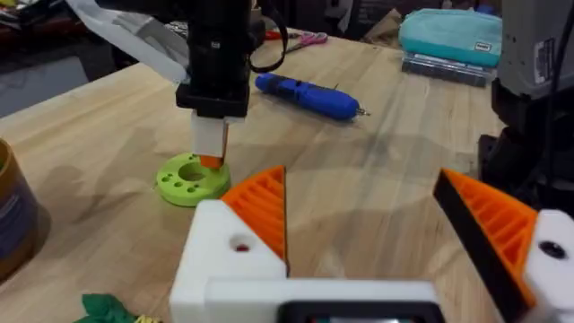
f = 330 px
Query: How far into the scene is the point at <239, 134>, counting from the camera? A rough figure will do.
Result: 520 millimeters.
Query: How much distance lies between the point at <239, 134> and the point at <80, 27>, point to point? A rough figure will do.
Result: 1226 millimeters.
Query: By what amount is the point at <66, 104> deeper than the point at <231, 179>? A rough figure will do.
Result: 131 millimeters.
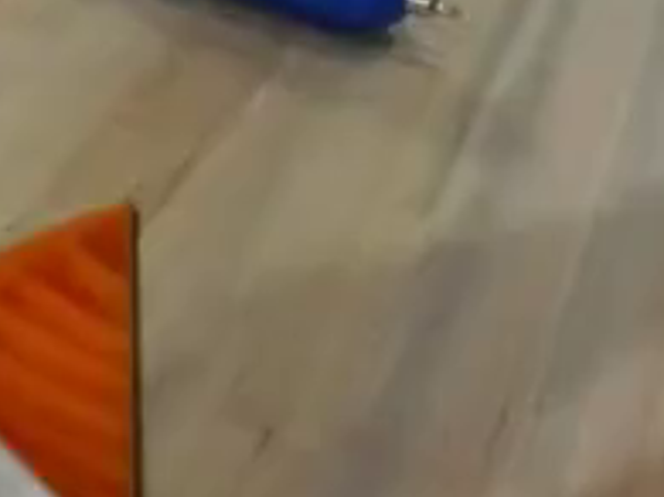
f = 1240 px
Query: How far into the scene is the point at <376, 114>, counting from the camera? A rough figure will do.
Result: 529 millimeters.
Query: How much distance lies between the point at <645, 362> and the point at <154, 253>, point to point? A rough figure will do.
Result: 168 millimeters.
